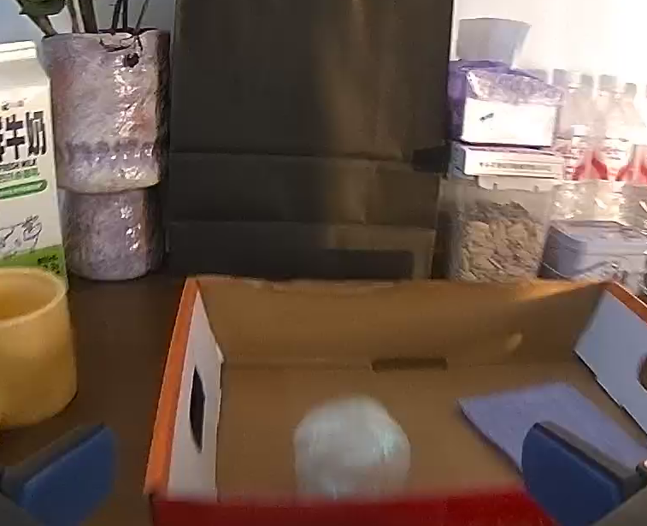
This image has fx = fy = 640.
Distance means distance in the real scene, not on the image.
The distance from point (158, 491) to point (334, 434) is 99mm.
From the viewpoint of this photo, point (502, 81) is 547mm away.
Of the pair point (328, 515) and point (290, 229), the one farther out is point (290, 229).
From the lens, point (385, 286) is about 455mm away.
Measured from the camera, point (158, 491) is 234mm away.
